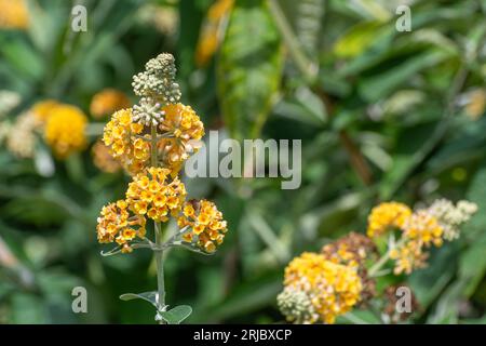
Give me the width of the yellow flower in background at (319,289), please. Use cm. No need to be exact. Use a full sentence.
The real width of the yellow flower in background at (319,289) is roughly 4 centimetres.
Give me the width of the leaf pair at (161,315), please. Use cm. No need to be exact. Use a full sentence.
The real width of the leaf pair at (161,315) is roughly 1 centimetre.
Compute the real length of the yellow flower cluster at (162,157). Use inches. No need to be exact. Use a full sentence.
Taking its longest dimension, the yellow flower cluster at (162,157) measures about 3 inches.
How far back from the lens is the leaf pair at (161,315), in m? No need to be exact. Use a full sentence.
The leaf pair at (161,315) has a depth from the camera of 0.60 metres.
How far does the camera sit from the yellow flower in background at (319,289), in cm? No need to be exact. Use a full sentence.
The yellow flower in background at (319,289) appears at a camera distance of 65 centimetres.
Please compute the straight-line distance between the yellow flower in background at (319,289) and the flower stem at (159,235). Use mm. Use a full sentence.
The vector from the yellow flower in background at (319,289) to the flower stem at (159,235) has a length of 89 millimetres.
